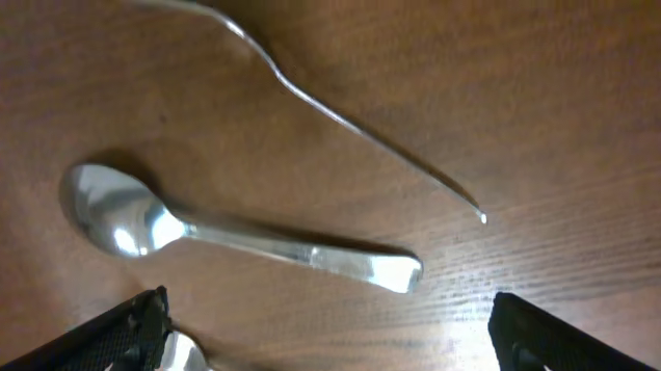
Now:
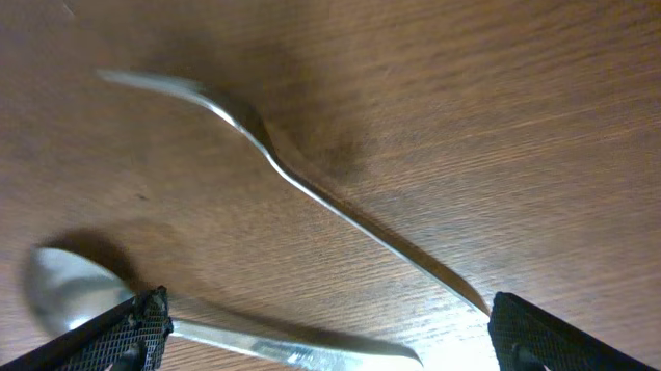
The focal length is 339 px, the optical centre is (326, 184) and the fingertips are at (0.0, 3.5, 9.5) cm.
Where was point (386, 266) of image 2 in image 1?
[387, 176]
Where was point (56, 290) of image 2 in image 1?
[94, 206]
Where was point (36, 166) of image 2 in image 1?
[65, 92]
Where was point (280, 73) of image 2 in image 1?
out of view
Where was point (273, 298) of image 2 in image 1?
[286, 208]
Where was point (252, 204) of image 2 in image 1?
[261, 120]
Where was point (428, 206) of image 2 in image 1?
[425, 117]
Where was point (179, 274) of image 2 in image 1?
[199, 189]
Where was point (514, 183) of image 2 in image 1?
[506, 93]
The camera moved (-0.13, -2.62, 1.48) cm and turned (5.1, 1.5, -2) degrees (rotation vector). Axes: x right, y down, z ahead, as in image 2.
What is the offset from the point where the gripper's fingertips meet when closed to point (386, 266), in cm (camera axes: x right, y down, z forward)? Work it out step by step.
Same point in image 1: (387, 176)
Lens distortion: small
With the camera's turn undone = (387, 176) rotated by (-5.1, -1.5, 2) degrees = (378, 208)
Parallax in y = 208 - 266 = -58 px
Pixels from centre = 208 - 184 = 24 px
Depth = (focal length · move down - pixels from centre · move ahead) / parallax = (339 · (-2.62) - 24 · 1.48) / (-58) = (-888.18 - 35.52) / (-58) = -923.7 / (-58) = 15.9 cm
Right of the camera = (x - centre x) · depth / focal length = (386 - 326) · 15.9 / 339 = 2.8 cm
Down from the camera = (y - centre y) · depth / focal length = (266 - 184) · 15.9 / 339 = 3.8 cm
From the fingertips = (right, down, depth) - fingertips = (2.8, 3.8, 15.9) - (0.0, 3.5, 9.5) = (2.8, 0.3, 6.4) cm
Is that point where the fingertips would close? no
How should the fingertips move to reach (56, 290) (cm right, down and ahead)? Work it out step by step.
Same point in image 1: (94, 206)
Lens distortion: small
With the camera's turn undone = (94, 206) rotated by (-5.1, -1.5, 2) degrees = (77, 229)
Parallax in y = 229 - 290 = -61 px
Pixels from centre = 229 - 184 = 45 px
Depth = (focal length · move down - pixels from centre · move ahead) / parallax = (339 · (-2.62) - 45 · 1.48) / (-61) = (-888.18 - 66.6) / (-61) = -954.78 / (-61) = 15.7 cm
Right of the camera ≈ -12.7 cm
Down from the camera ≈ 5.0 cm
From the fingertips = (right, down, depth) - fingertips = (-12.7, 5.0, 15.7) - (0.0, 3.5, 9.5) = (-12.7, 1.5, 6.2) cm
Is that point where the fingertips would close? no
